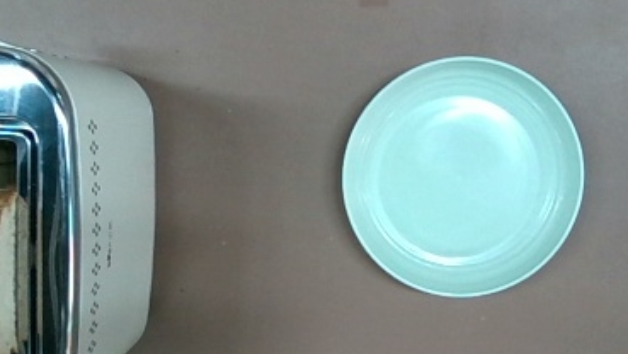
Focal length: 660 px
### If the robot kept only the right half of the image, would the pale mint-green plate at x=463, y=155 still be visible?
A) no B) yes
B

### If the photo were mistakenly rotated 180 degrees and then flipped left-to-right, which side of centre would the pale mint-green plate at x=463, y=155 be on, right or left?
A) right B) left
A

